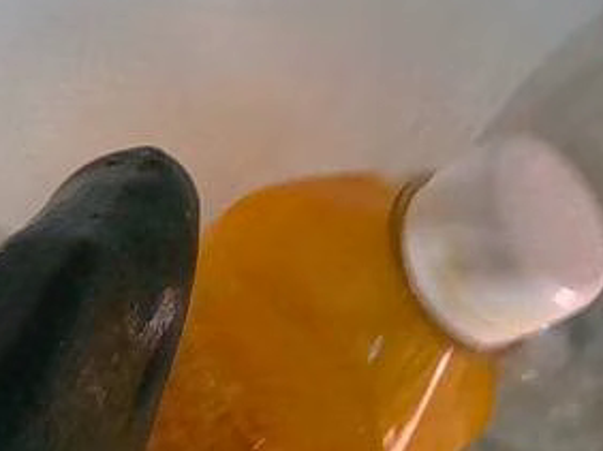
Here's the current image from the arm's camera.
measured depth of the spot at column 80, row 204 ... 3.3 in
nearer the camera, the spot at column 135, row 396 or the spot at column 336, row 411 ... the spot at column 135, row 396
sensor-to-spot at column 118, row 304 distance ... 3.0 in
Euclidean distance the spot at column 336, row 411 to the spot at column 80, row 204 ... 2.4 in
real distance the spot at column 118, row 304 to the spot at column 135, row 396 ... 0.4 in
